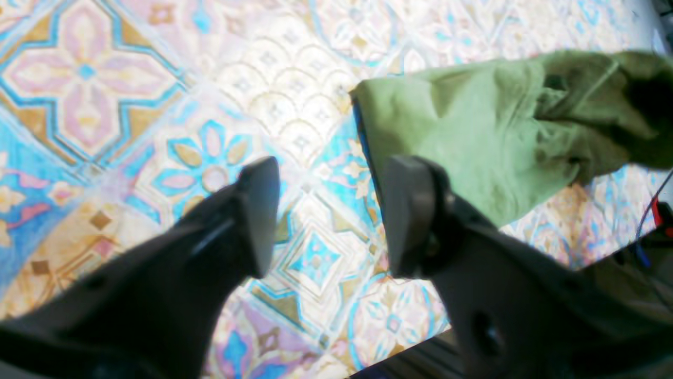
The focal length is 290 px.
Depth-wise, the table at (104, 79) or the surface at (342, 142): which comes first? The table at (104, 79).
distance from camera to the surface at (609, 183)? Round it. Approximately 45 cm.
Not the pixel distance, the real one: how far is the table at (104, 79) from the surface at (491, 351)? Round it. Approximately 22 cm.
What distance is the surface at (491, 351) from the camera at? Round it. Approximately 7 cm.
Let me know the depth of the surface at (455, 277). Round it. Approximately 8 cm.
which one is more distant the surface at (586, 160) or the surface at (607, 317) The surface at (586, 160).
